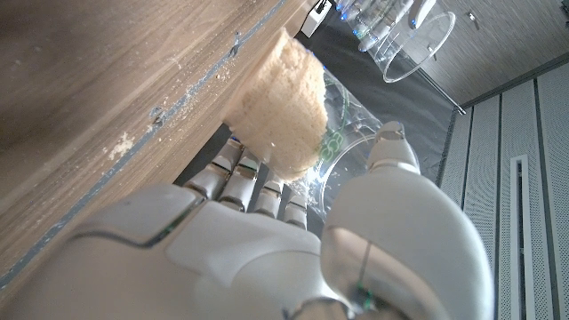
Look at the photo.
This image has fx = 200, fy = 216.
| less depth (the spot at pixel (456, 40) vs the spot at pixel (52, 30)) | the spot at pixel (52, 30) |
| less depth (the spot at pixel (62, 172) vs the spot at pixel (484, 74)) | the spot at pixel (62, 172) |
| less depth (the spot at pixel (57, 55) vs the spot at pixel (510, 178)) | the spot at pixel (57, 55) |
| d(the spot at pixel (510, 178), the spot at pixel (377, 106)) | 1237 millimeters |
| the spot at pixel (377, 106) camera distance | 850 millimeters |
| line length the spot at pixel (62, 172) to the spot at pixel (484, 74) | 2583 millimeters |
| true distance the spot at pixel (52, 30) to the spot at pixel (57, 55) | 14 millimeters |
